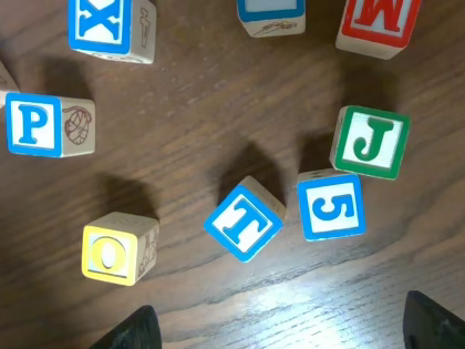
From the camera's view, which way should the yellow cube at (x=121, y=236) be slid if it is meant to get closer to the green cube at (x=371, y=129) sideways: right or left?
[a] left
[b] right
Answer: b
Does the left side of the frame lie nearer to the green cube at (x=371, y=129) than the right side does?
[a] no
[b] yes
Answer: a
Looking from the bottom of the picture upward, is the green cube at (x=371, y=129) seen later than the yellow cube at (x=121, y=236)?
[a] yes
[b] no
Answer: a
If we cropped this photo down to only its left half, would the yellow cube at (x=121, y=236) still be in it?
[a] yes
[b] no
Answer: a
